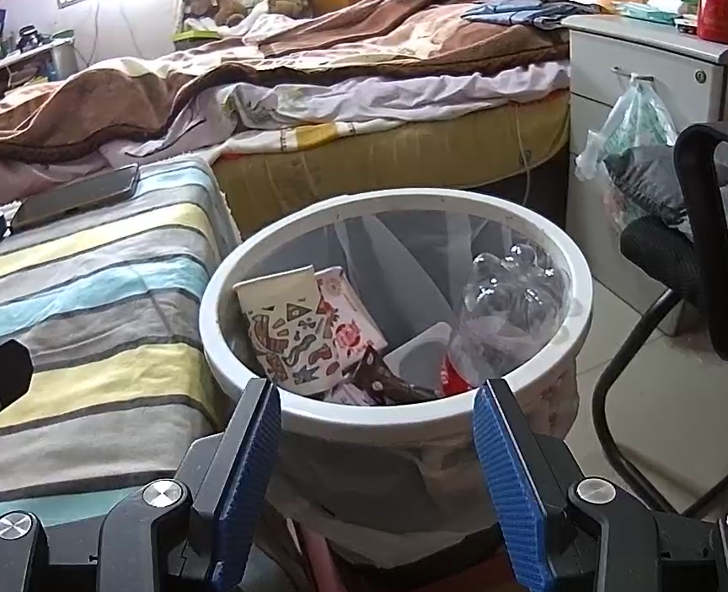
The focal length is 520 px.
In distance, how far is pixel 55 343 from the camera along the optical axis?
0.300 m

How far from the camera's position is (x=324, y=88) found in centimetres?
102.8

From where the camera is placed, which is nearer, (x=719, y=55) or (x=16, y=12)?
(x=719, y=55)

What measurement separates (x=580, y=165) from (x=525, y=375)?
83.2 centimetres

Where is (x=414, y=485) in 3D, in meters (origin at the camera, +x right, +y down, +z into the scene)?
(0.025, 0.095, 0.248)

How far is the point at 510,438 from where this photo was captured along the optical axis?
9.7 centimetres

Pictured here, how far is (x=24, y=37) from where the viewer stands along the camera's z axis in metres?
2.104

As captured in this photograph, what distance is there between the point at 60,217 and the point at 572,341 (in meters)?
0.498

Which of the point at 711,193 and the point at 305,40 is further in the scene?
the point at 305,40

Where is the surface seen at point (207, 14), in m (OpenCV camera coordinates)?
(-0.862, -1.519, 2.448)

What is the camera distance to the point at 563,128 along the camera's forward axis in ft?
3.351

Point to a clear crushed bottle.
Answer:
(511,297)

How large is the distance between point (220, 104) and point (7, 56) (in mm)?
2211

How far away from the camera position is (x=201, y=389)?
27.1cm

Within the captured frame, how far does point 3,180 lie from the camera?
843 millimetres

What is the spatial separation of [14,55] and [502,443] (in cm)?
293.2

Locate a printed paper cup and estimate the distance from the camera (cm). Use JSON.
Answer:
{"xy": [301, 330], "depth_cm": 31.4}

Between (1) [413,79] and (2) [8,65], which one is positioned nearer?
(1) [413,79]

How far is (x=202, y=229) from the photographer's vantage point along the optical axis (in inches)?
17.00

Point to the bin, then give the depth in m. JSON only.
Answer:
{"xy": [398, 314], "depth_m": 0.442}
